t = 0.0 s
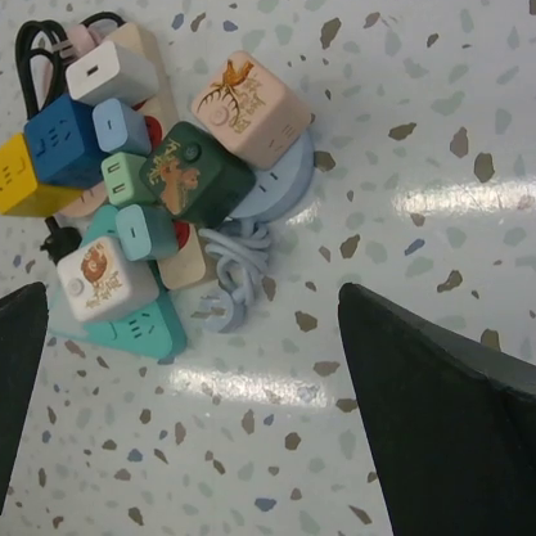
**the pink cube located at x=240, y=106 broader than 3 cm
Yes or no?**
yes

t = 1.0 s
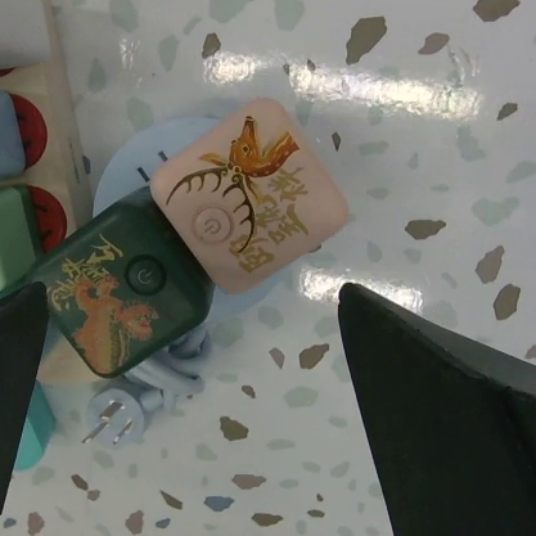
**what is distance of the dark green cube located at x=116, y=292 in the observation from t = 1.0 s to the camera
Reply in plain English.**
The z-distance from the camera to the dark green cube located at x=116, y=292 in the observation from t = 1.0 s is 19 cm.

